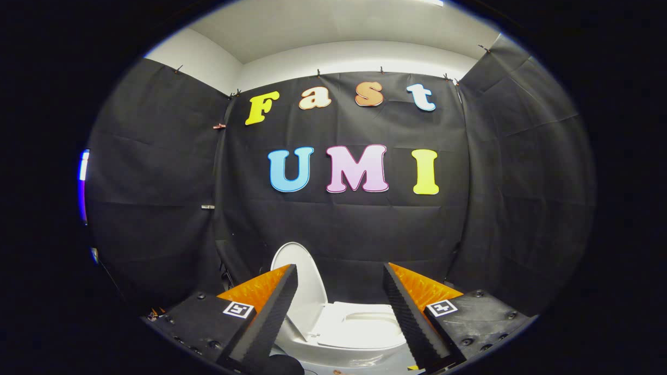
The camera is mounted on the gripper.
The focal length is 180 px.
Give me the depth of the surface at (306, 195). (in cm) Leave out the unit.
101.9
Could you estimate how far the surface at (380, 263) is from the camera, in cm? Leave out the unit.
90.0
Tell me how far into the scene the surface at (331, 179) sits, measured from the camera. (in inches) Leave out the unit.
39.6
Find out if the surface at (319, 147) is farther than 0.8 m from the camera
Yes
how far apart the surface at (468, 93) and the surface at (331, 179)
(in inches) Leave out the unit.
51.1
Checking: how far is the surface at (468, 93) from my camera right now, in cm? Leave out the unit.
87.4
